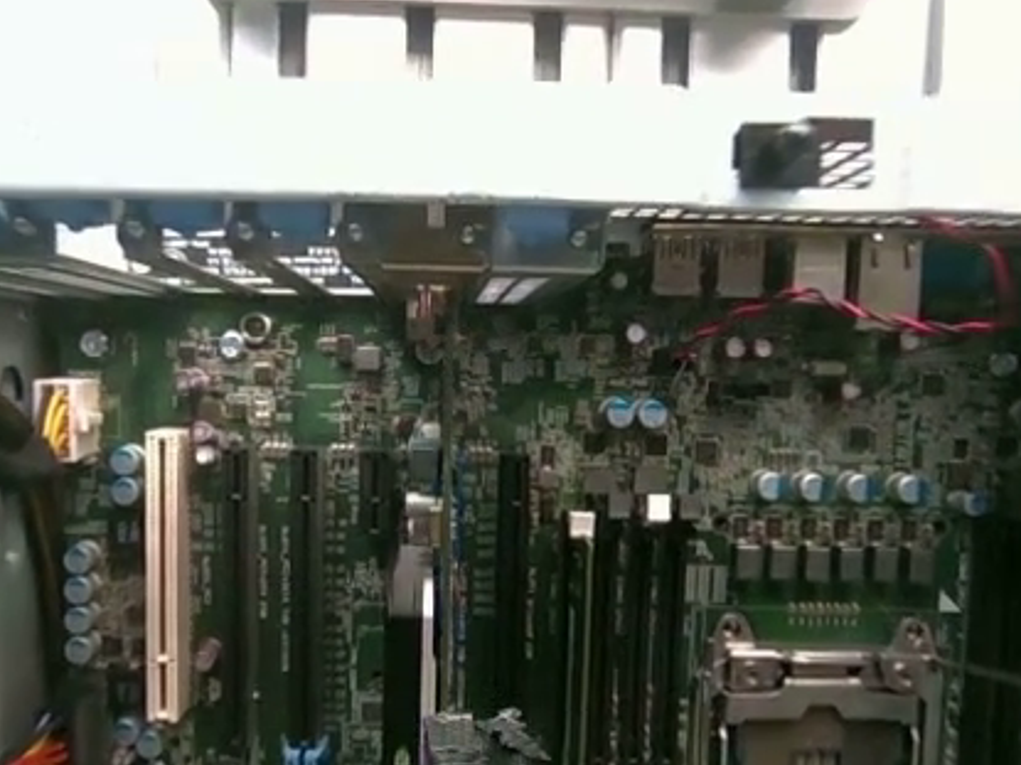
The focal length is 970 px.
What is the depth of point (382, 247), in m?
0.178
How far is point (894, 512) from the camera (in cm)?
29.0
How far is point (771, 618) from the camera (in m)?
0.294
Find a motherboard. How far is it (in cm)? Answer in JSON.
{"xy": [655, 510], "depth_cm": 27.3}
